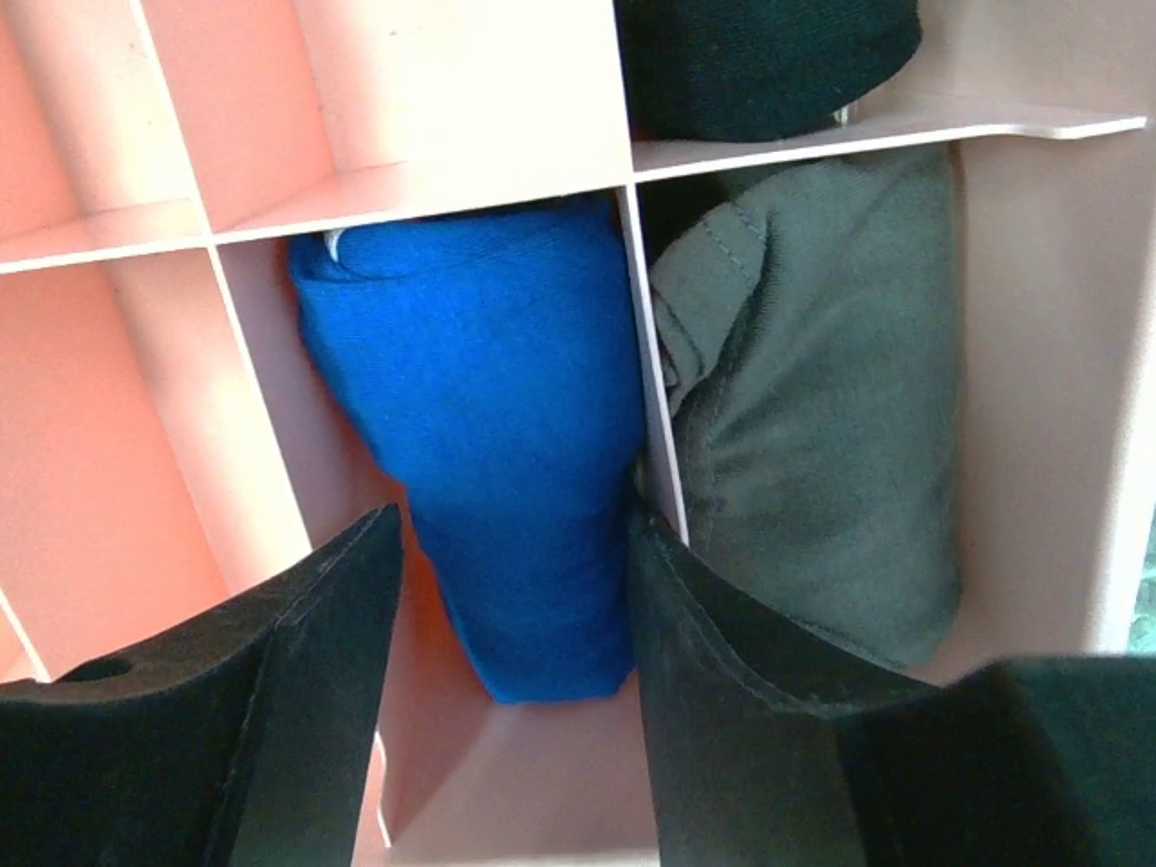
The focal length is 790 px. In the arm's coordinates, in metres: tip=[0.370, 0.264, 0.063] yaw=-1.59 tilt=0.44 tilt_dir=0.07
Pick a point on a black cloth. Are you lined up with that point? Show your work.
Black cloth: at (743, 67)
Where the gripper would land: (511, 528)
Offset right in the picture ~ 0.034 m
Offset up in the picture ~ 0.080 m
Picture right, in the arm's axes = (cos(yaw), sin(yaw)) = (cos(-1.59), sin(-1.59)) = (-0.019, -1.000)
Picture up, in the arm's axes = (-sin(yaw), cos(yaw)) = (1.000, -0.019)
Move = offset right * picture right + offset up * picture up = 0.034 * (-0.019, -1.000) + 0.080 * (1.000, -0.019) = (0.079, -0.036) m
Goal = tip + move = (0.370, 0.264) + (0.079, -0.036) = (0.449, 0.228) m
Distance to move = sqrt(0.079**2 + (-0.036)**2) = 0.087 m
Lined up (within 0.02 m)? 0.087 >= 0.02, so no
